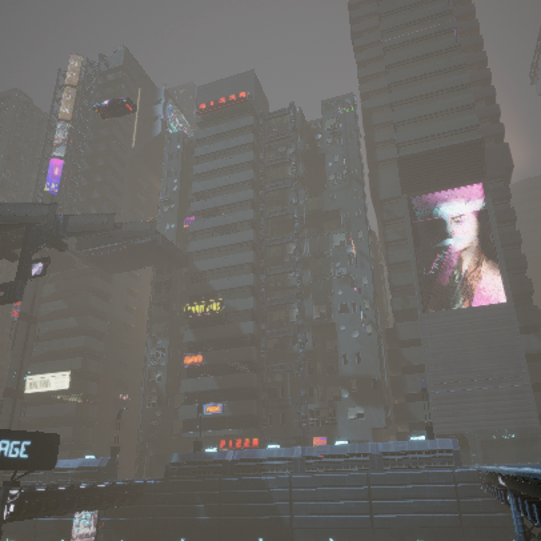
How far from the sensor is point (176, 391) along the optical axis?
171ft

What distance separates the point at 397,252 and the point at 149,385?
34116 mm

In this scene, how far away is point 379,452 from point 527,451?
16075 mm

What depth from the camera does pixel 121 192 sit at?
7385 cm

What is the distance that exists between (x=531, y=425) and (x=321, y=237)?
30.7m

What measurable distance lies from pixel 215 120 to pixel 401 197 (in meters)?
29.3

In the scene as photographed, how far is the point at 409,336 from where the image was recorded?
4601cm

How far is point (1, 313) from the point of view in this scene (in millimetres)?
80147

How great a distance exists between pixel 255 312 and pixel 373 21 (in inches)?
1906

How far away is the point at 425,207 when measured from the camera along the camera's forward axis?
66305mm

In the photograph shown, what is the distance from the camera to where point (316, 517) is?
95.8 ft

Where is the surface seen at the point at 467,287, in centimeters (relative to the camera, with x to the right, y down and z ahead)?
(2944, 263, 6152)

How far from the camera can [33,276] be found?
33.7m

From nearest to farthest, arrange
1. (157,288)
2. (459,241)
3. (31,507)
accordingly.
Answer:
(31,507) < (157,288) < (459,241)

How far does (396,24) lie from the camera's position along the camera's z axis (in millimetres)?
57320

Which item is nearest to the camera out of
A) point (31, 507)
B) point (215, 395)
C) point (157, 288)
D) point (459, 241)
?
point (31, 507)

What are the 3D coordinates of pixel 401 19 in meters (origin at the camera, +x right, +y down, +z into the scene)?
(17.06, -31.69, 57.34)

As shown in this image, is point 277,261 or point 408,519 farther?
point 277,261

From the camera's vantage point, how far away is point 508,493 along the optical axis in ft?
51.8

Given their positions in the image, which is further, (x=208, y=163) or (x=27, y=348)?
(x=208, y=163)

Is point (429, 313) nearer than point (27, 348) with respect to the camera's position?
Yes

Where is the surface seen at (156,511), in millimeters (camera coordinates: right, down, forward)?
(-9294, 19836, 33821)

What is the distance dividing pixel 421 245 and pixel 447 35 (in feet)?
91.5
